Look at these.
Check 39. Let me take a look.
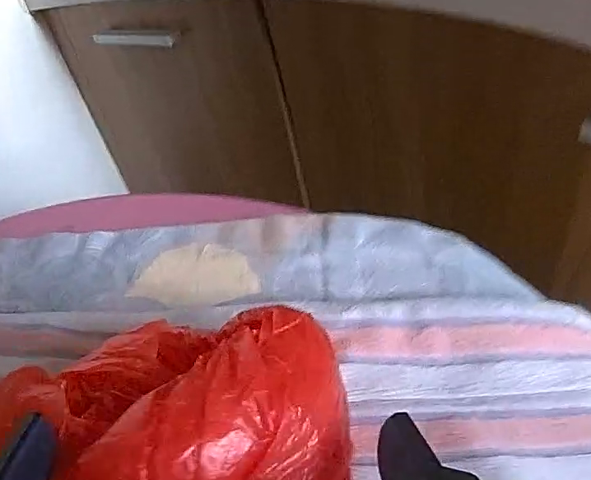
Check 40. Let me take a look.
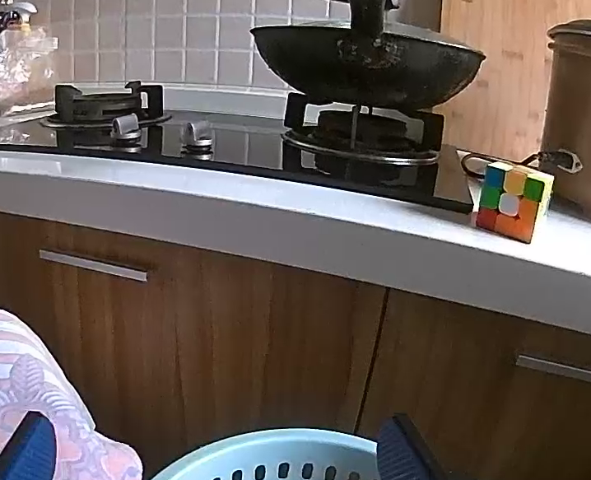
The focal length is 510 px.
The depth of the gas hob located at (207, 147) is 22.6 inches.
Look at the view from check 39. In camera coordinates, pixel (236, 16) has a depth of 13.9 inches.
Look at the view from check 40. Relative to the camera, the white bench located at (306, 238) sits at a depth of 16.6 inches.
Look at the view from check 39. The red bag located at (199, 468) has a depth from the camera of 3.7 inches.
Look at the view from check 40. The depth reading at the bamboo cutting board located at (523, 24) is 30.7 inches.
